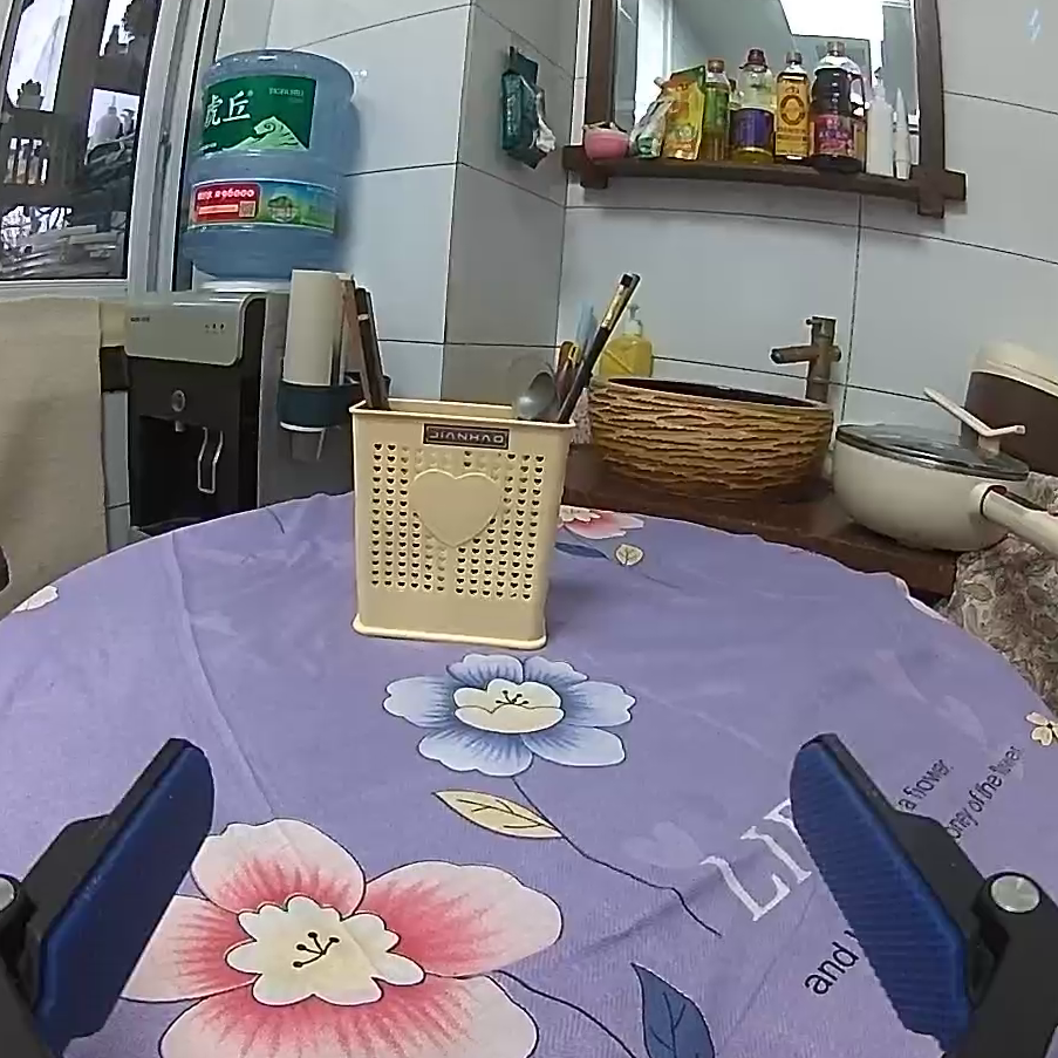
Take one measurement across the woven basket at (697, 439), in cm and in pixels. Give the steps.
Actual size: about 14.8 cm
Edge pixels: (700, 494), (714, 386)
Apparent size = sqrt((714 - 700)^2 + (494 - 386)^2) = 109 px
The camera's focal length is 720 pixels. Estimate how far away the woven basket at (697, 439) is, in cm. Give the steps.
Distance = focal length * actual size / apparent size = 720 * 14.8 / 109 = 97.8 cm
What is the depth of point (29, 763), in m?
0.296
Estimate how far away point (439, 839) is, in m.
0.293
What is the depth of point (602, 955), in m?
0.228
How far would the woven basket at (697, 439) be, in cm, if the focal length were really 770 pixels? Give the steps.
Distance = focal length * actual size / apparent size = 770 * 14.8 / 109 = 104.6 cm
